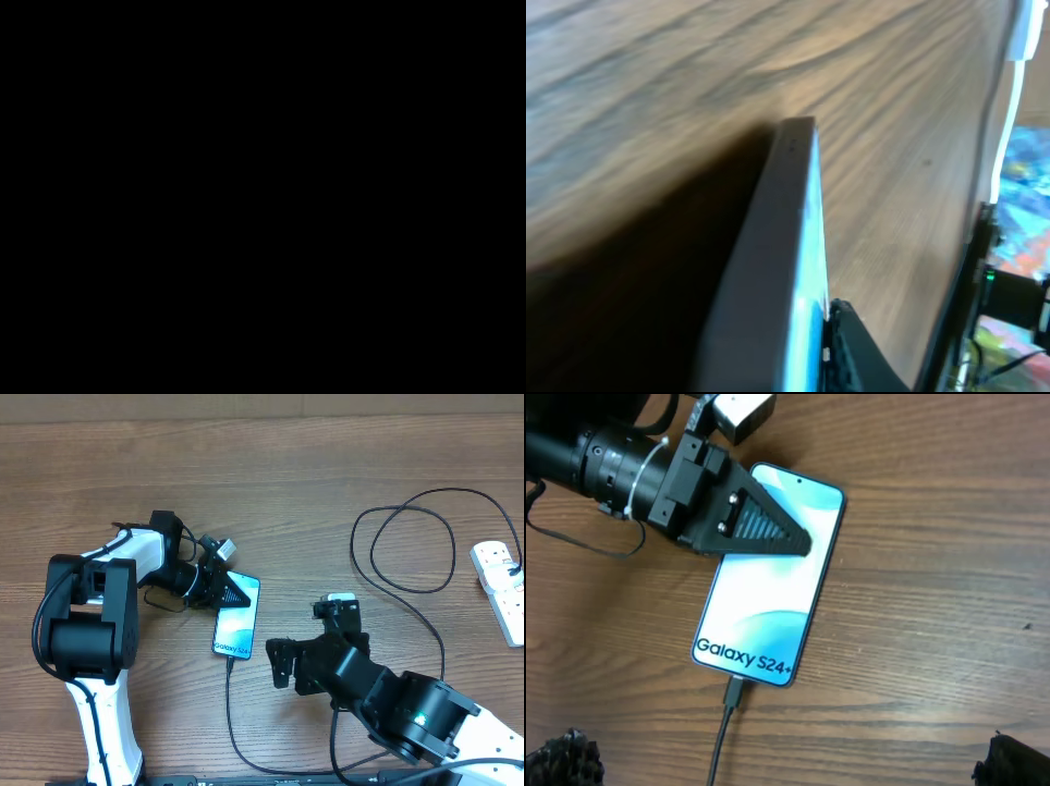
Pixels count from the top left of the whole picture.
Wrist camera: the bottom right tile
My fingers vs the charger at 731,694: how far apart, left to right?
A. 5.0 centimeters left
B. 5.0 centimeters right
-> A
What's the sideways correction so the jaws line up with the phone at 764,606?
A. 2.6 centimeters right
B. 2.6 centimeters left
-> B
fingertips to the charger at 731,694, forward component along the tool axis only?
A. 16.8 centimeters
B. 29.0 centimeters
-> A
